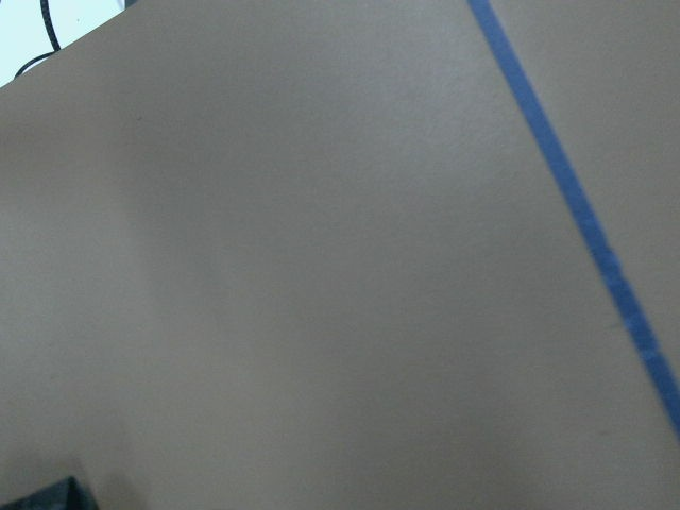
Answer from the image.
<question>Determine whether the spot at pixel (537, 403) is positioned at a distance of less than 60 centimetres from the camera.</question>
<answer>yes</answer>
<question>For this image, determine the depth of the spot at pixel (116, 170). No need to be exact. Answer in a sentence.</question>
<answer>The distance between the lens and the spot at pixel (116, 170) is 32 centimetres.</answer>
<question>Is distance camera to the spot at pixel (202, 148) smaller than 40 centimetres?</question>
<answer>yes</answer>
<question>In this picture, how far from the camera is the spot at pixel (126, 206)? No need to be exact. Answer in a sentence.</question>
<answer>The picture puts the spot at pixel (126, 206) at a depth of 32 centimetres.</answer>
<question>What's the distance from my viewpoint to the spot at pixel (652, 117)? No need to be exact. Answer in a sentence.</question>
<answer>The range from the camera to the spot at pixel (652, 117) is 25 centimetres.</answer>
